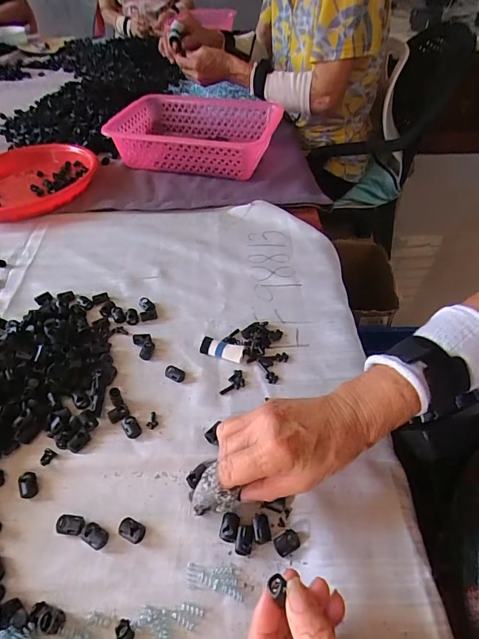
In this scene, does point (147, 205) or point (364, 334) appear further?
point (364, 334)

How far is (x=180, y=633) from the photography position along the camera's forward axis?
263 millimetres

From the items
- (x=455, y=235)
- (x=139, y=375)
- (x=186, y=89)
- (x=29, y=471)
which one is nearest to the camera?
(x=29, y=471)

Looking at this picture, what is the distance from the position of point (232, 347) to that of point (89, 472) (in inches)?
7.11

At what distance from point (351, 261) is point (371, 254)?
0.146 feet

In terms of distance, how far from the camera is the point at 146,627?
0.263 m

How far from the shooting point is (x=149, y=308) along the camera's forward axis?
46.3 centimetres

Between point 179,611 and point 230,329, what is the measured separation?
265mm

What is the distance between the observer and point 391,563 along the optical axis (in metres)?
0.288

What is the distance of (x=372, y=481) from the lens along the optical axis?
327mm

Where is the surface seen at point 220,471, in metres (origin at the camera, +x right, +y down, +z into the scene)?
(-0.014, 0.110, 0.277)

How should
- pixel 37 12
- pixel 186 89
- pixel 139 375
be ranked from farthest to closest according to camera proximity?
pixel 37 12, pixel 186 89, pixel 139 375

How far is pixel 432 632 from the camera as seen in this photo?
0.262 meters

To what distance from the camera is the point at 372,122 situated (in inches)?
27.97

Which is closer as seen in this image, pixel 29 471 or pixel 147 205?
pixel 29 471

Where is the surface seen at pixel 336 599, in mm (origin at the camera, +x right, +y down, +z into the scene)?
(63, 182, 249)

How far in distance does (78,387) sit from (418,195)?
1185mm

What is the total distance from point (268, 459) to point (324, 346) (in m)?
0.186

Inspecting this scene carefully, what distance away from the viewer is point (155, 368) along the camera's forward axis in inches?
16.26

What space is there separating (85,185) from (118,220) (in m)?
0.101

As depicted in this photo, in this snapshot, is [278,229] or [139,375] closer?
[139,375]

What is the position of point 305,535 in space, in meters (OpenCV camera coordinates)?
(0.052, 0.170, 0.302)

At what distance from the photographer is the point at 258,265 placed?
0.518 meters
